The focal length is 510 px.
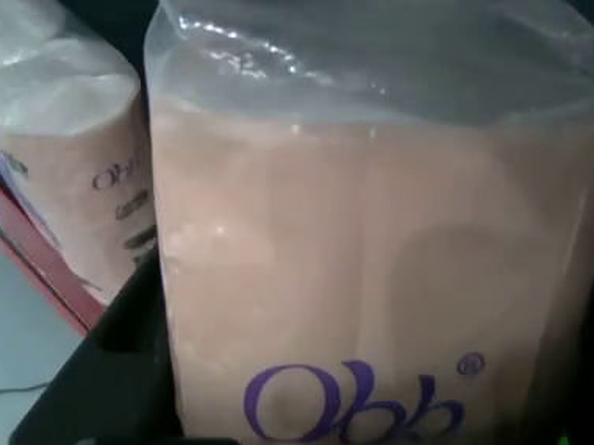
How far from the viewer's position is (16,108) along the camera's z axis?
25.5cm

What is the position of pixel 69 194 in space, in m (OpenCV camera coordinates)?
(-0.120, -0.015, 0.279)

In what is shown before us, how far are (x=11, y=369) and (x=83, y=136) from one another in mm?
1162

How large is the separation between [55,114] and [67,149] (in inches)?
0.67

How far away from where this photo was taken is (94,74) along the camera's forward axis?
0.855 feet

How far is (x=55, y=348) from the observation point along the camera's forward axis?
1.216 m

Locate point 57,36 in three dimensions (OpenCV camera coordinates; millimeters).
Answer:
(-128, -99, 281)

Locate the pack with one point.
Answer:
[374,250]

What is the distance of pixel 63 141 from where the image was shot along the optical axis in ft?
0.830

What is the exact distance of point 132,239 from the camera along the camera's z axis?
0.322 metres

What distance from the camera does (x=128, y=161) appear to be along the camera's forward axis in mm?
282

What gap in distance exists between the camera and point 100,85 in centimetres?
25.7

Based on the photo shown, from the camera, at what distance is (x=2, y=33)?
27.6cm
